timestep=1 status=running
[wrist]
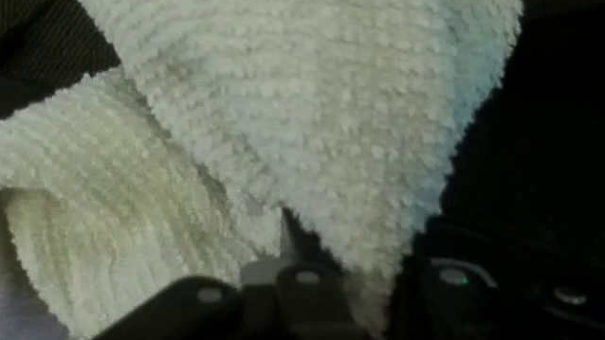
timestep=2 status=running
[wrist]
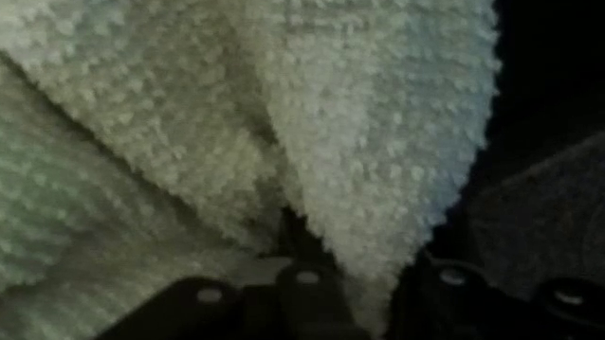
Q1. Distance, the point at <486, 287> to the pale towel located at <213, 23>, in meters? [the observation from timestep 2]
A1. 0.073 m

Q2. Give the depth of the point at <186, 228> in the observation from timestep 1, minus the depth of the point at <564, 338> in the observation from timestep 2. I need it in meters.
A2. 0.047 m

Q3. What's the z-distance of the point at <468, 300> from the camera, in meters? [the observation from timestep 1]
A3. 0.125 m

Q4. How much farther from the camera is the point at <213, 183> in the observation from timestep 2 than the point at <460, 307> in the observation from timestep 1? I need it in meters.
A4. 0.028 m

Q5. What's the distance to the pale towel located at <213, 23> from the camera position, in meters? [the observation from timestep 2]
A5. 0.140 m

